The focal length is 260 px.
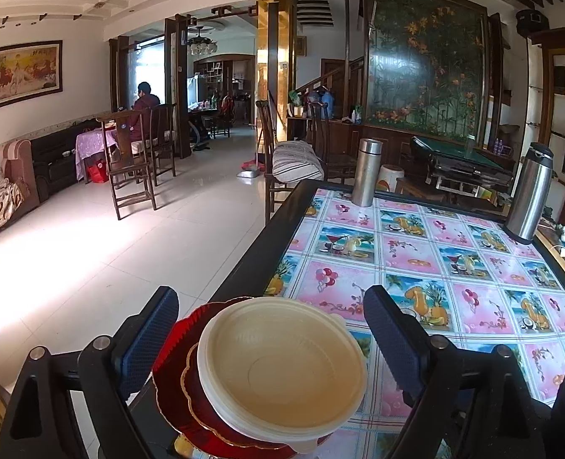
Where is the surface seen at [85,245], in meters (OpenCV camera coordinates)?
(-1.650, 0.153, 1.711)

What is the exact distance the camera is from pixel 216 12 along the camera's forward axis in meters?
2.90

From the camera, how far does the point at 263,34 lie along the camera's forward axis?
2.71 meters

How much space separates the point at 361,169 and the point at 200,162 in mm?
3565

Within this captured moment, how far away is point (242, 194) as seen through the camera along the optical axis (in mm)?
2734

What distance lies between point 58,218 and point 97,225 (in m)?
0.73

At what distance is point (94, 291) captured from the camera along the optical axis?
130.1cm

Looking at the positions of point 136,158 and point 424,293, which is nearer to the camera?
point 424,293

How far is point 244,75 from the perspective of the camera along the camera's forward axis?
544.5 cm

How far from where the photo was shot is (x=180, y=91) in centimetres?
358.0

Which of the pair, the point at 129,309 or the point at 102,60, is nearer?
the point at 129,309

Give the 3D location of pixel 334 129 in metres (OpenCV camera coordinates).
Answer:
(0.661, -1.239, 3.010)

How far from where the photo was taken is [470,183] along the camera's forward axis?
1794mm

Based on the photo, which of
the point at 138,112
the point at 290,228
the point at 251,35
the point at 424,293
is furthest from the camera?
the point at 251,35

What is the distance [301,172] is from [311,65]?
16.075 ft

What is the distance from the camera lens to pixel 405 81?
274.8 centimetres

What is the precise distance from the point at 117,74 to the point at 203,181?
10.662ft
